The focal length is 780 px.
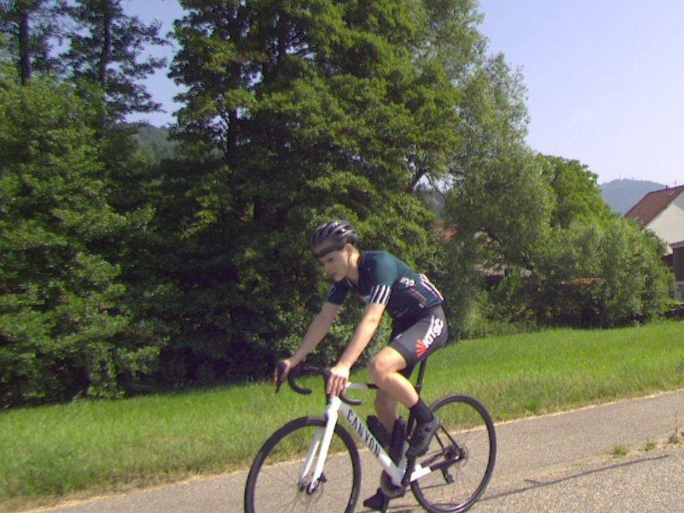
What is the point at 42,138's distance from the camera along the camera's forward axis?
2352 centimetres

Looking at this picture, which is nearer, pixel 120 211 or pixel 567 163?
pixel 120 211

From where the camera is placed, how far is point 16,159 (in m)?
24.4

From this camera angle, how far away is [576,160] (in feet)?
209

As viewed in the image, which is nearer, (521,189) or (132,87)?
(132,87)

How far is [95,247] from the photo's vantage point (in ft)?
89.6

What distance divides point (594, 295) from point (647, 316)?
14.3 ft

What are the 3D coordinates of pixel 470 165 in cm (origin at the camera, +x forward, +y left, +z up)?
(3624, -612, 414)

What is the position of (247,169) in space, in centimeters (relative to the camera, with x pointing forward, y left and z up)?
(2655, 301, 279)

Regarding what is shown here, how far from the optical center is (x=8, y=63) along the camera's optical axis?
85.2ft

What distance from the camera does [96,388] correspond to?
22.5 m

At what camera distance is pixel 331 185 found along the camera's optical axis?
23.2m

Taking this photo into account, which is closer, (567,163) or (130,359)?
(130,359)

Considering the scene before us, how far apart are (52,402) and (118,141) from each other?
24.4ft

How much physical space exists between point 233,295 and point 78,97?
714 cm

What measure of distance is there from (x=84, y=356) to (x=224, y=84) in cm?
917

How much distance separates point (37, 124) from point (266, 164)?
20.6 ft

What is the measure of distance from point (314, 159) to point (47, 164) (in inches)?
308

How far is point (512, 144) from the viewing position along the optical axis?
36950 mm

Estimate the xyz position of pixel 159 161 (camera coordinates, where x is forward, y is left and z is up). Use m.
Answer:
(30.31, 6.62, 3.42)

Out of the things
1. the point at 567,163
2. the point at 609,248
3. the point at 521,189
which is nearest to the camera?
the point at 521,189

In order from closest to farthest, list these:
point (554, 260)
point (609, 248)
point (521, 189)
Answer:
point (521, 189) → point (609, 248) → point (554, 260)

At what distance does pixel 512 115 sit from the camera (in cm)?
3783
